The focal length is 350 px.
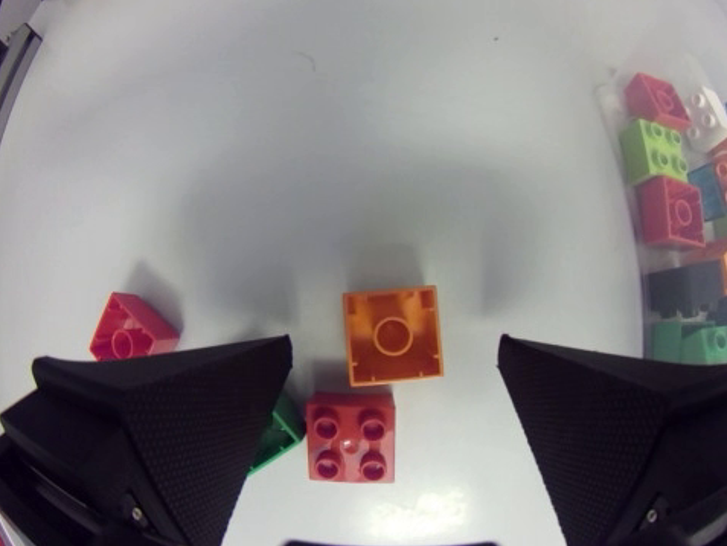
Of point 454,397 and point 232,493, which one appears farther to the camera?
point 454,397

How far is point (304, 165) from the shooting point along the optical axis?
145 mm

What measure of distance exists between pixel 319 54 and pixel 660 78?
0.168 meters

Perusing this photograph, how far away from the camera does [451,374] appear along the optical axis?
0.133 m

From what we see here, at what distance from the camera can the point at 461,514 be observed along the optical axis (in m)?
0.125

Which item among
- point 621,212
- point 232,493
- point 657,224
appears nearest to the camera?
point 232,493

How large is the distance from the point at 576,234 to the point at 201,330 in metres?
0.173

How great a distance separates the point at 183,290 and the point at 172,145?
0.242ft

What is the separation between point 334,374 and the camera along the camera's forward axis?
135 millimetres

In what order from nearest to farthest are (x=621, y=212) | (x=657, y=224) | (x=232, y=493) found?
(x=232, y=493) → (x=657, y=224) → (x=621, y=212)

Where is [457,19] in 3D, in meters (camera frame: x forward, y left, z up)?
(0.153, -0.050, 0.144)

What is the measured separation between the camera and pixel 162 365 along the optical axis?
0.061 m

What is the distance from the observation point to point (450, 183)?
0.142m

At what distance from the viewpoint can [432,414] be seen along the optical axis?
0.431 ft

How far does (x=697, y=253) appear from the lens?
3.55 inches

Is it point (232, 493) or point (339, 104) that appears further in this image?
point (339, 104)

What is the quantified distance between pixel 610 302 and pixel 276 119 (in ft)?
0.591

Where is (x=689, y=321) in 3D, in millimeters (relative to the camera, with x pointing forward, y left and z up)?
(95, -134, -23)

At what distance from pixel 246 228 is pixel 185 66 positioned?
0.373 feet

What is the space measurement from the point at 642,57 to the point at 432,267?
149 millimetres

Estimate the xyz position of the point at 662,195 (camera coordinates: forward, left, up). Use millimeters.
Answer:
(109, -133, 33)

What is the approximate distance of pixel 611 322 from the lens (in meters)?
0.132
